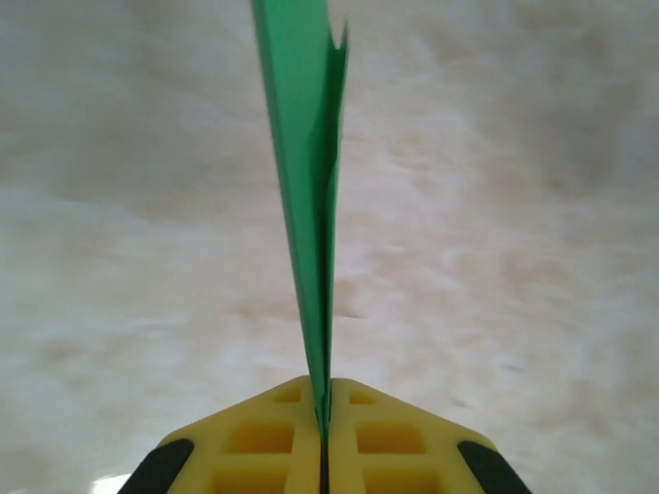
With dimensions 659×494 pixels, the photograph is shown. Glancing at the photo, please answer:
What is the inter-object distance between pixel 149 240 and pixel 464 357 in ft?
0.743

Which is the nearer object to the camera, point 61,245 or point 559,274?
point 61,245

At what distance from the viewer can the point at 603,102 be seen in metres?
0.349

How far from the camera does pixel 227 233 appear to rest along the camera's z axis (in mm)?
230

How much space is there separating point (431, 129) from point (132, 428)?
26.1 centimetres

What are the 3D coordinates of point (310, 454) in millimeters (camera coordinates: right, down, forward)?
(-2, 31, 61)

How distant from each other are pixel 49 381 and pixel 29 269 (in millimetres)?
56

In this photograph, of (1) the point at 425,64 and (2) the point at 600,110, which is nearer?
(1) the point at 425,64

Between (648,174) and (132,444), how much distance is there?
46.8 centimetres

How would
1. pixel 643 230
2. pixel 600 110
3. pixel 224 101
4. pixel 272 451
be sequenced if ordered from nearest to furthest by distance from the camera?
pixel 272 451 → pixel 224 101 → pixel 600 110 → pixel 643 230

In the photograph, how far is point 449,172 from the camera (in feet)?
0.943

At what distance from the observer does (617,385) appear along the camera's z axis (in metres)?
0.358

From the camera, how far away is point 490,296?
0.302 m

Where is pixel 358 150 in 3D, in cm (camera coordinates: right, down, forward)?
(2.3, -6.4, 26.0)

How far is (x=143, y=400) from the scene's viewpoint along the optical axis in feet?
0.702

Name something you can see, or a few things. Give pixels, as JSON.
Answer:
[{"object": "paper plane", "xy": [305, 154]}]

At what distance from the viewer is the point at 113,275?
0.208 meters

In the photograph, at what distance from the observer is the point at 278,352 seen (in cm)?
24.1
